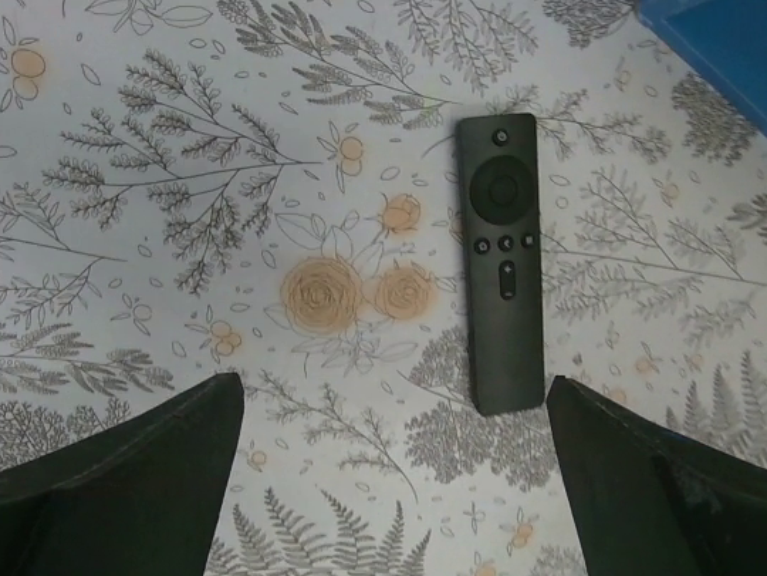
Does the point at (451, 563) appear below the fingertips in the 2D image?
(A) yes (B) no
A
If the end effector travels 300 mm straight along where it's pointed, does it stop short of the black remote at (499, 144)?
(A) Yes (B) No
B
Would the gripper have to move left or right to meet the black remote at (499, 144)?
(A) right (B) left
A
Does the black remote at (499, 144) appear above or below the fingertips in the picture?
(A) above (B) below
A
